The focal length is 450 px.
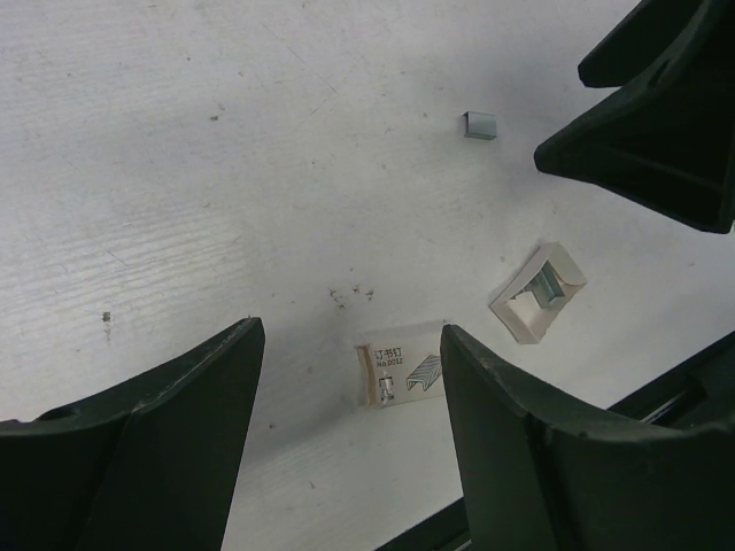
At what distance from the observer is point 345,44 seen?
228 millimetres

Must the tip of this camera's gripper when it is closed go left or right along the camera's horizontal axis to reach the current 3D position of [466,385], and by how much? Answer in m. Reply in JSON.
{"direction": "right", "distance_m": 0.029}

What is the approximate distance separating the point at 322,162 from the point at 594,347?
7.54 inches

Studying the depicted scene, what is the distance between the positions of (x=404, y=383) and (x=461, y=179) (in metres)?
0.12

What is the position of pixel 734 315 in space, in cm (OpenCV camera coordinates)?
(26.2, 2.4, 31.6)

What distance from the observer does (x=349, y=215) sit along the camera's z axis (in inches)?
8.68

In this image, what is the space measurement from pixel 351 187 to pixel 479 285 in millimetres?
86

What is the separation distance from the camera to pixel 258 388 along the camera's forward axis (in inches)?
7.81

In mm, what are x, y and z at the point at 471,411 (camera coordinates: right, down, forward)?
(24, 30, 104)

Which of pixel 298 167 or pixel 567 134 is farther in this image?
pixel 298 167

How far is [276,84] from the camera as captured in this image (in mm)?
213

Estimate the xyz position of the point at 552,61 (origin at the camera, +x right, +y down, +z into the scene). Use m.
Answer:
(0.116, -0.136, 0.277)

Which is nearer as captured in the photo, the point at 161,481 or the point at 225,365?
the point at 161,481

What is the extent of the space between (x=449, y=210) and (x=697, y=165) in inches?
4.40

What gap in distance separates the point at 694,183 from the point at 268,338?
0.18 metres

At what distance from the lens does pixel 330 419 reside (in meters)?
0.21

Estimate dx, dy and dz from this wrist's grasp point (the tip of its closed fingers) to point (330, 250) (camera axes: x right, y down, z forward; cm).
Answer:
(-1.2, -3.1, 6.6)

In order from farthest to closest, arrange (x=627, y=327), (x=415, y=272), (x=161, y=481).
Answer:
(x=627, y=327)
(x=415, y=272)
(x=161, y=481)

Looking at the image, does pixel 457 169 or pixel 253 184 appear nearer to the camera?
pixel 253 184

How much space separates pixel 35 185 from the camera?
175mm

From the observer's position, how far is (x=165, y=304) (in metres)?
0.19

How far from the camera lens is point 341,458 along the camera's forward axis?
209 mm

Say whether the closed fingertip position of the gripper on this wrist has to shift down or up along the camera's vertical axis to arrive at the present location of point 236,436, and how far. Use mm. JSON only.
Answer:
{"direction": "down", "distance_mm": 25}

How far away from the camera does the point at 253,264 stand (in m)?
0.20

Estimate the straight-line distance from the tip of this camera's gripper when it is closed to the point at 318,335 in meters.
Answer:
0.06

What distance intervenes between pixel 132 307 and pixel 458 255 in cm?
15.7

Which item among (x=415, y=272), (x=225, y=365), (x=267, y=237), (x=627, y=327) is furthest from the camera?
(x=627, y=327)
